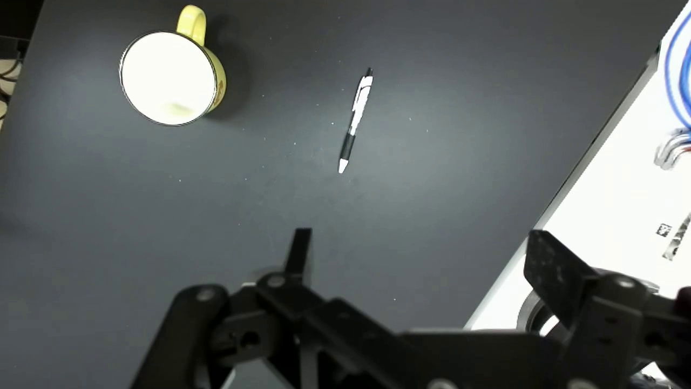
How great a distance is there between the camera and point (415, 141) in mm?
543

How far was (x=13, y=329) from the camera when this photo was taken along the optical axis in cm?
56.5

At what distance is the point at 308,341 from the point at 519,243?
580 millimetres

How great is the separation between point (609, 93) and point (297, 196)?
0.458 metres

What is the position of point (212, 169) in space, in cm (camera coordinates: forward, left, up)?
(52.7, 17.9, 3.6)

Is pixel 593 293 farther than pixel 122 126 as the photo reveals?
No

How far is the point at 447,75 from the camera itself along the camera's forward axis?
0.522 m

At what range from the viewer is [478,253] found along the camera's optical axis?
603 millimetres

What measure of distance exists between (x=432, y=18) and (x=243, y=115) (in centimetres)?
27.1

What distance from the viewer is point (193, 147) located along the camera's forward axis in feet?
1.692

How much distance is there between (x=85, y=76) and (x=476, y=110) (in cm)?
49.8

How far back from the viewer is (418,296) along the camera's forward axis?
615mm

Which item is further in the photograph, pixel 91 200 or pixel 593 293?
pixel 91 200

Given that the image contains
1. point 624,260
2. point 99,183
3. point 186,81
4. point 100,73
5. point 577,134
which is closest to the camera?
point 186,81

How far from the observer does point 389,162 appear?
547mm

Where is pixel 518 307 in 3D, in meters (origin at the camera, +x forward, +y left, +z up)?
(0.648, -0.279, -0.181)

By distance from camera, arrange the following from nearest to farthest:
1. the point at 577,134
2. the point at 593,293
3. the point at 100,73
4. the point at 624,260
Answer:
1. the point at 593,293
2. the point at 100,73
3. the point at 577,134
4. the point at 624,260

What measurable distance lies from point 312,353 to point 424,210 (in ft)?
1.618

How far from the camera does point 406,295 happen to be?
613mm

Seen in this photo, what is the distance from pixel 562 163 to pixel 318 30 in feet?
1.282

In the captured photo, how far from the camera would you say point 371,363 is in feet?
0.252

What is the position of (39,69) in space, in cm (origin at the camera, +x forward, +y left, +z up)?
(47.4, 36.9, 15.1)

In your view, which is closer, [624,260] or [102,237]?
[102,237]
